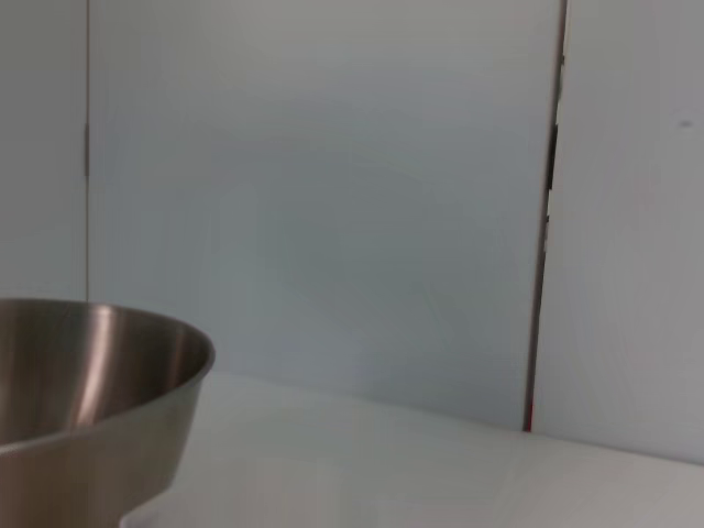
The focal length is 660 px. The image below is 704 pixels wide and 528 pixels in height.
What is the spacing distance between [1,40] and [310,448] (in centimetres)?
47.9

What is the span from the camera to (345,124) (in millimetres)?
479

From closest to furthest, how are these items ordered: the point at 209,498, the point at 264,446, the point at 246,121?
the point at 209,498 < the point at 264,446 < the point at 246,121

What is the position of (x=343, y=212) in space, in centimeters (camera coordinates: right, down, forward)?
(-1.2, -3.9, 49.0)

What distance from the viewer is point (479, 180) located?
0.44 meters

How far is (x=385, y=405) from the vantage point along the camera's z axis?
491 millimetres

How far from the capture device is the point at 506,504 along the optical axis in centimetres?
34.5

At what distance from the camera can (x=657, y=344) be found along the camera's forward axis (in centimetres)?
41.2

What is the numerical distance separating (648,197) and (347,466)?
0.783ft

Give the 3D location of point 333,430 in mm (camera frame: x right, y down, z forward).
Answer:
(-17, 108, 435)

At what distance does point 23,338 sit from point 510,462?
27.8 centimetres

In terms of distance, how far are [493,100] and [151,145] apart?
29.0cm

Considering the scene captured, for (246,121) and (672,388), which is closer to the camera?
(672,388)

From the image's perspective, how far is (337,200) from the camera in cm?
49.1

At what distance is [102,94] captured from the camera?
0.57m

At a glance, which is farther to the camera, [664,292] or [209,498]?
[664,292]

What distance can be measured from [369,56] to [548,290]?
0.660 ft

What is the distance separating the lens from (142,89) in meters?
0.56

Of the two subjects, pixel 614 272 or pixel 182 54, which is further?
pixel 182 54

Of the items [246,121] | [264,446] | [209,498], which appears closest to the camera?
[209,498]

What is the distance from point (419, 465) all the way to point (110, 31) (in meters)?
0.43

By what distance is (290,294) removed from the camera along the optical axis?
1.707 ft

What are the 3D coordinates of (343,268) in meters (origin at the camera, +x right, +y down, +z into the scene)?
(-0.012, 0.003, 0.497)
